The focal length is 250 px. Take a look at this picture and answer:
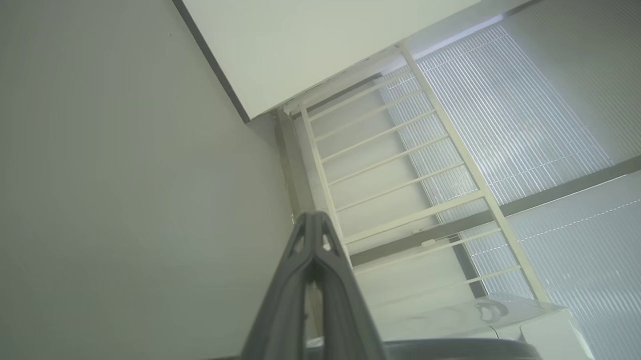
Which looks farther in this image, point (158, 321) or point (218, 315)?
point (218, 315)

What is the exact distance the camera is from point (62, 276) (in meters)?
0.44

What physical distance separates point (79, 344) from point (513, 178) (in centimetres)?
159.8

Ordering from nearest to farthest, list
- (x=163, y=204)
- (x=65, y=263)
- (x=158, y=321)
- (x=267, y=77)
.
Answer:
(x=65, y=263) < (x=158, y=321) < (x=163, y=204) < (x=267, y=77)

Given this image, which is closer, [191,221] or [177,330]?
[177,330]

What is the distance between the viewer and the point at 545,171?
110.9 centimetres

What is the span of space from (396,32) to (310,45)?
0.43 metres

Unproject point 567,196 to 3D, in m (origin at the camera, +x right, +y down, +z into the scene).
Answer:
(1.099, 0.016, 1.055)

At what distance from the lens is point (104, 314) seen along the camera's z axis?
48.0 cm

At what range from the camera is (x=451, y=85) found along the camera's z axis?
1356 mm

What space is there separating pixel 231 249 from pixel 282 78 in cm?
91.4

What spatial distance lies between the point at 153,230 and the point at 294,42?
1.05 meters

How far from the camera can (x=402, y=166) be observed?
4.434ft

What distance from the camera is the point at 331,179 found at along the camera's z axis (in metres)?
1.52

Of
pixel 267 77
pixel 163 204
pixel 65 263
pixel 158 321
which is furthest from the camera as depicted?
pixel 267 77

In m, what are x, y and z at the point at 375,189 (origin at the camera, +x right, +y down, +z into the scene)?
(0.298, -0.020, 1.385)

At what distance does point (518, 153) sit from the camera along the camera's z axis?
1.17 metres

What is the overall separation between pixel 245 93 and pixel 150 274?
3.408 ft

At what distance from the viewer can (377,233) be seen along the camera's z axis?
1.29m

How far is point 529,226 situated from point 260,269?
122.1 cm

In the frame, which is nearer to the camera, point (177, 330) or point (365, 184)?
point (177, 330)

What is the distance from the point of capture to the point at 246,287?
90.6 centimetres

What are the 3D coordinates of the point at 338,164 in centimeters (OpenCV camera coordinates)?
(9.6, -17.9, 152.3)
